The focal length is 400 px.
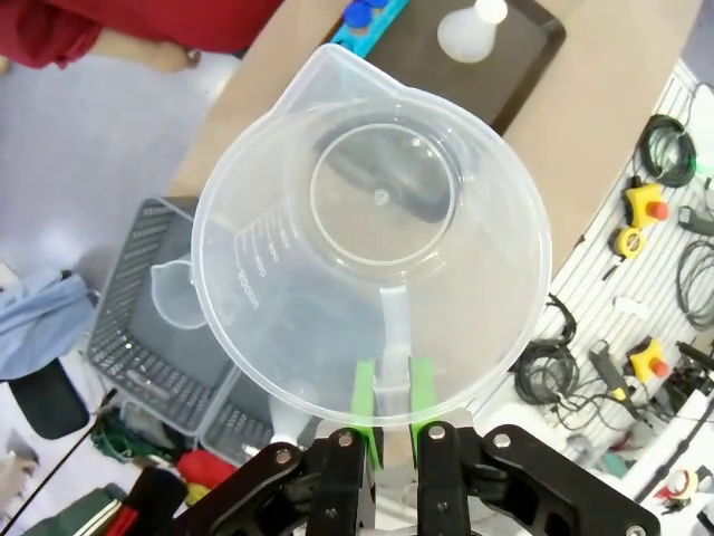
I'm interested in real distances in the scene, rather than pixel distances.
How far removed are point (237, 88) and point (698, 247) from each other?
1.05 m

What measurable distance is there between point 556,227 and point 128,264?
0.66 m

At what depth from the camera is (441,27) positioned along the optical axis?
1.615 ft

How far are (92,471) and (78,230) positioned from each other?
56.46 inches

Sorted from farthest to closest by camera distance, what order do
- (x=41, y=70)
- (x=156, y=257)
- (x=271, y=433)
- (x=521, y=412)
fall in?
(x=41, y=70) > (x=521, y=412) > (x=271, y=433) > (x=156, y=257)

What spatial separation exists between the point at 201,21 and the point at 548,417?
40.28 inches

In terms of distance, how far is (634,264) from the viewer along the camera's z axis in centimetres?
75.7

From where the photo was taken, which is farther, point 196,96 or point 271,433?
point 196,96

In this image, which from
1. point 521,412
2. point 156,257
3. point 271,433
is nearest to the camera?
point 156,257

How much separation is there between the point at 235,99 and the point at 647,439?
1619 mm

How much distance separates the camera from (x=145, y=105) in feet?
4.58

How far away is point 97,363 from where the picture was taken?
0.54 m

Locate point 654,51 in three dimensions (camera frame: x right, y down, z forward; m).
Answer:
(0.529, -0.399, 0.508)

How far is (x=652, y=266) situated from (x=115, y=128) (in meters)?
1.91

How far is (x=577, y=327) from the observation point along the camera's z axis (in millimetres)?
793

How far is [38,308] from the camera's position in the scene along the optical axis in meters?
1.14

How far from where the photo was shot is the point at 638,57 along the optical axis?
514 millimetres

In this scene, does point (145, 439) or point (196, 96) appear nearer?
point (196, 96)

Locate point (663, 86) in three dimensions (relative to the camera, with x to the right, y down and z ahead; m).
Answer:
(0.547, -0.338, 0.525)

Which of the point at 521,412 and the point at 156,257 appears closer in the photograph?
the point at 156,257

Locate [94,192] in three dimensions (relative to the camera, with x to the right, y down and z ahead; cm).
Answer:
(-115.9, -35.5, 148.2)

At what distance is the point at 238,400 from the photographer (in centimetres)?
67.1

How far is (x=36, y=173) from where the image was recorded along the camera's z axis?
1448mm
